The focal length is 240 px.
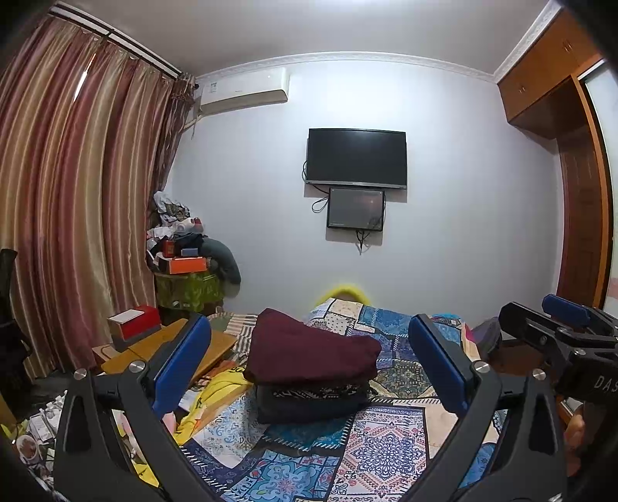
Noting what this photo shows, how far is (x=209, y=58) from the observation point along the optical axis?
5.043ft

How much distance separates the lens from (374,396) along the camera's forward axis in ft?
1.709

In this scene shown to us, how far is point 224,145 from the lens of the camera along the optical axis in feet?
6.064

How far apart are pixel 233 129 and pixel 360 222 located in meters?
1.356

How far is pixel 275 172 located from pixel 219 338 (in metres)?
1.318

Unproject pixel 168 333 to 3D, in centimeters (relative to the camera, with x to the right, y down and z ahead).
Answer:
(-61.0, 36.2, 84.4)

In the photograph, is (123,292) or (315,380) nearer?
(315,380)

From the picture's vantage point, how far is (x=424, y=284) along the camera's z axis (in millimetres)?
1638

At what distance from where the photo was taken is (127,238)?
137.5 centimetres

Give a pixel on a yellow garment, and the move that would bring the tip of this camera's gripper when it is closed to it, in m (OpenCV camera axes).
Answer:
(216, 393), offset (-0.242, 0.339, 0.365)

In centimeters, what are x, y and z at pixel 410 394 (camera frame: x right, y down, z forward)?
(26.1, 37.7, 49.3)

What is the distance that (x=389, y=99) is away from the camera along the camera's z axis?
5.082 ft

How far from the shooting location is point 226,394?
1.619 feet

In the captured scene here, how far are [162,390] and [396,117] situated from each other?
6.505ft

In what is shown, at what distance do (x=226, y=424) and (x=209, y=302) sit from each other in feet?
4.568

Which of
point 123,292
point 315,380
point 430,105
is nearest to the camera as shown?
point 315,380

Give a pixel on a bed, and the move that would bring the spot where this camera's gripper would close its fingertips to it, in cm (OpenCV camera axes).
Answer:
[401, 436], offset (19.5, 36.2, 22.8)

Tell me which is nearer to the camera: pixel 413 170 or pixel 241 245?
pixel 413 170

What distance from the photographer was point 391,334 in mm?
882
